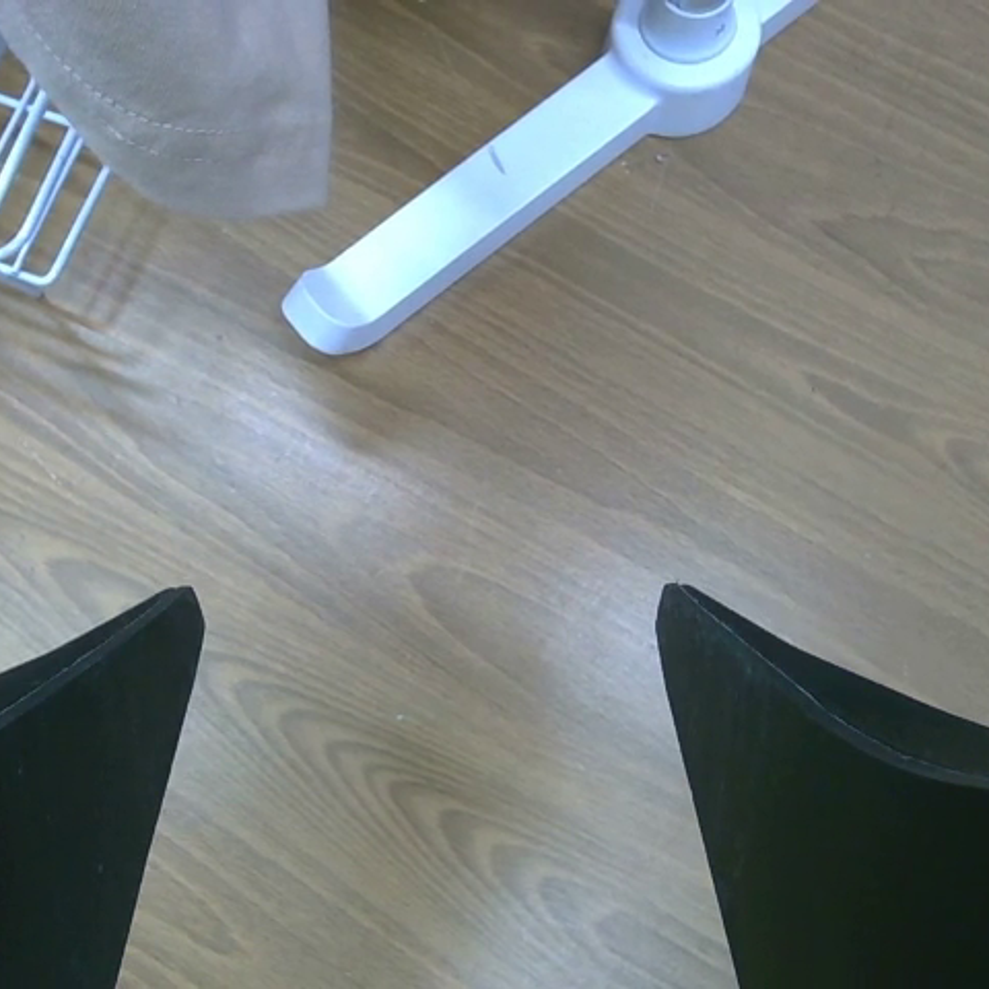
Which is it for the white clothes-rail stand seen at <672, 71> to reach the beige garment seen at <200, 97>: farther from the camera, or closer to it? closer
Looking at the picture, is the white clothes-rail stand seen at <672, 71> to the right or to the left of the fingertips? right
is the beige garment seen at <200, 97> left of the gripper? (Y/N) Y
